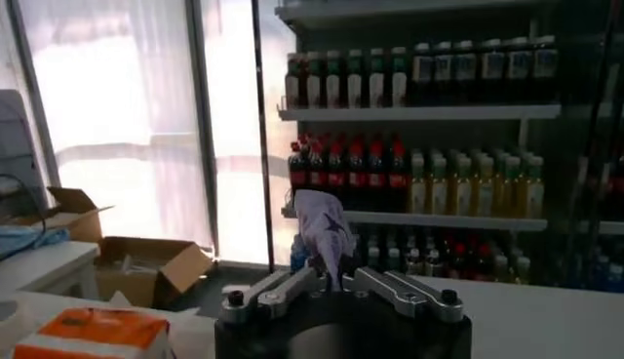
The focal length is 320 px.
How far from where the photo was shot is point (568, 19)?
3.158ft

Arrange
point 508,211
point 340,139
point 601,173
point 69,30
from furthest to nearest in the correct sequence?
point 69,30 > point 340,139 > point 508,211 > point 601,173

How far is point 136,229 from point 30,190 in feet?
2.621

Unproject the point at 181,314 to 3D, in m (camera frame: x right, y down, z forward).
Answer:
(-0.208, 0.207, 0.512)

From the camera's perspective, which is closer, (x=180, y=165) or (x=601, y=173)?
(x=601, y=173)

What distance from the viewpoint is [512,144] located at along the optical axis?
1241 mm

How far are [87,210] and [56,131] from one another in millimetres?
578

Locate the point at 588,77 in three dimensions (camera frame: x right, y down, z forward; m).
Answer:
(0.759, -0.294, 0.876)

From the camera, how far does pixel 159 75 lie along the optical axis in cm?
190.2

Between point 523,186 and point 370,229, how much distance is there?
1.883ft

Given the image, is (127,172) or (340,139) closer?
(340,139)

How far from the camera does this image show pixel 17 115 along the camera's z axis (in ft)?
7.047

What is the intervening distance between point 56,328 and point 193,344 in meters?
0.165

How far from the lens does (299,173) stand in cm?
118.5

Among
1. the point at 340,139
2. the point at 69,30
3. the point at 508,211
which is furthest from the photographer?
the point at 69,30

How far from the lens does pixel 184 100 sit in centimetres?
191.2

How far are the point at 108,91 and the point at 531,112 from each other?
2.225 meters

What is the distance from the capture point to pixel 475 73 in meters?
1.043

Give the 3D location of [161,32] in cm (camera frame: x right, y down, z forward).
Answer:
(-86.8, -87.5, 183.9)

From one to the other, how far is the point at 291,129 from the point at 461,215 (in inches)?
33.76

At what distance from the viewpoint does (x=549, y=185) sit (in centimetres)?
105.4

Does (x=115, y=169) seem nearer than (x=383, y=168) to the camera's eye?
No

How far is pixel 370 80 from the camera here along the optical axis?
43.32 inches
